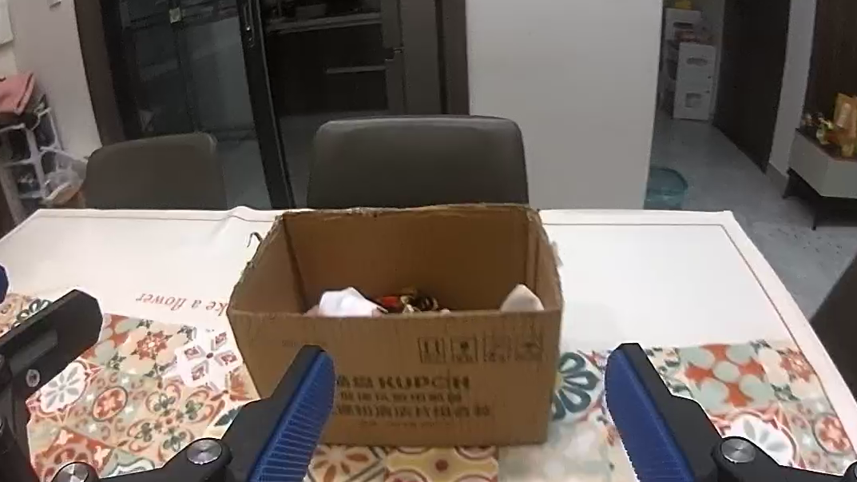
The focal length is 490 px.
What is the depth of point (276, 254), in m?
0.414
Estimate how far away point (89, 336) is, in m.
0.113
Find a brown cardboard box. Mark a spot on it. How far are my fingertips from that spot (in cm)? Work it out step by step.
Where the fingertips would meet: at (473, 357), depth ≈ 12.9 cm
Brown cardboard box: at (468, 376), depth ≈ 33.0 cm
Ahead = object depth - fingertip depth = 33.0 - 12.9 = 20.1 cm
Right of the fingertips ≈ -0.2 cm
Down from the fingertips ≈ 7.0 cm
Total distance = √(ahead² + right² + down²) = √(20.1² + (-0.2)² + 7.0²) = 21.3 cm
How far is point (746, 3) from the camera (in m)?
2.683
